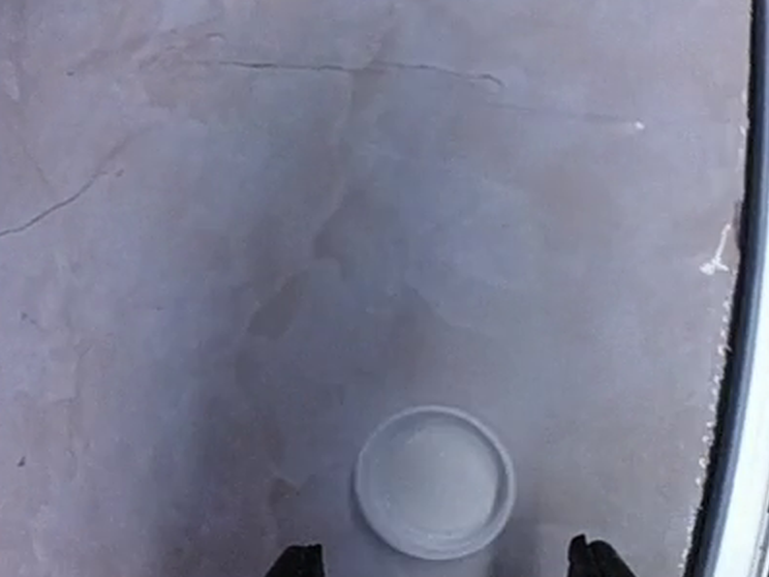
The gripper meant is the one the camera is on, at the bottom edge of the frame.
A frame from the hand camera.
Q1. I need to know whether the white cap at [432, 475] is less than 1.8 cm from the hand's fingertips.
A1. No.

